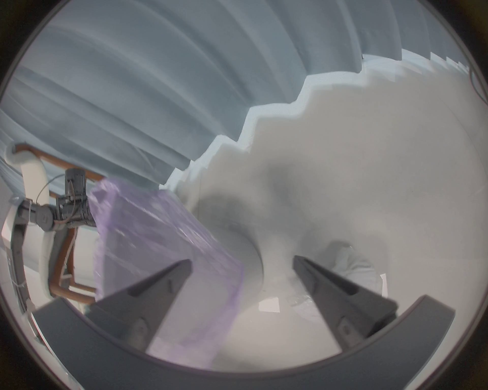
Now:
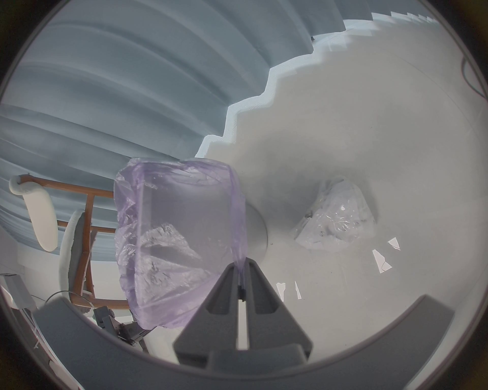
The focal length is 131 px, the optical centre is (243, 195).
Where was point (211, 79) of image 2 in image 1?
[237, 73]
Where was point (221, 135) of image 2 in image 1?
[235, 139]
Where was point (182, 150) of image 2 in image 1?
[188, 146]
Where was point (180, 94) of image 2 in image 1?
[196, 84]
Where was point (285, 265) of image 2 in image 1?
[271, 311]
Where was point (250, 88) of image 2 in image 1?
[281, 93]
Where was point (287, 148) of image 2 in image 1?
[310, 181]
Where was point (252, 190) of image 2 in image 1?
[256, 218]
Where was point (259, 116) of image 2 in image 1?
[284, 128]
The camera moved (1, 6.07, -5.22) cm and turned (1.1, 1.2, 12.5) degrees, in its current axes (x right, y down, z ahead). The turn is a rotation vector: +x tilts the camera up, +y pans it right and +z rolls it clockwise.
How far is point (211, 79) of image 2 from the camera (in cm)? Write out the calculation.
Match in image 1: (237, 73)
Lens distortion: too large to triangulate
Depth ≈ 32.8 cm
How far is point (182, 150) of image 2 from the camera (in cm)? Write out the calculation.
Match in image 1: (188, 146)
Lens distortion: too large to triangulate
Depth ≈ 47.5 cm
